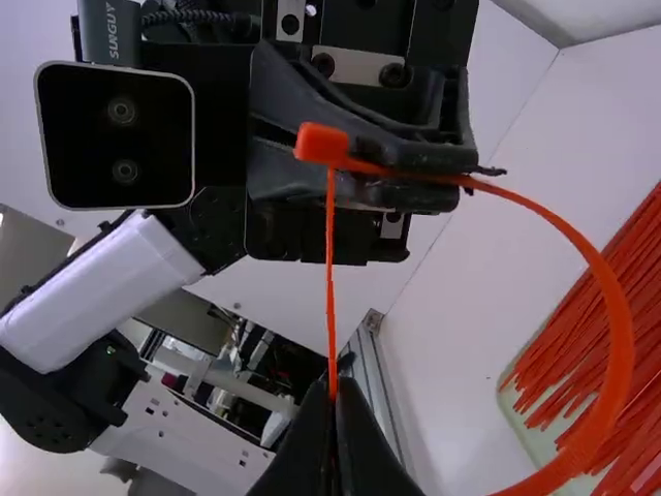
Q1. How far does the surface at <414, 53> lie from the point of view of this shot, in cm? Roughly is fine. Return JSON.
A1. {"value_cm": 13}

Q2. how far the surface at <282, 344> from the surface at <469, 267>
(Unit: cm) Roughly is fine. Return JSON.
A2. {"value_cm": 138}

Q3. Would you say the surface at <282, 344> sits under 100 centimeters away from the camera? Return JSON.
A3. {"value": false}

